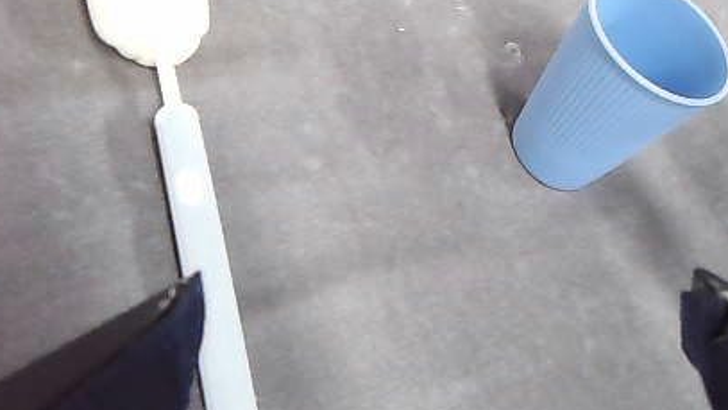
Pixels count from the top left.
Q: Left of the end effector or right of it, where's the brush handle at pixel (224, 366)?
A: left
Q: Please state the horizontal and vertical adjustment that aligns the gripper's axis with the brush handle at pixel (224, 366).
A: 0.088 m to the left / 0.127 m down
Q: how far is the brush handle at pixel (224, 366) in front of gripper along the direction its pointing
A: about 0.156 m
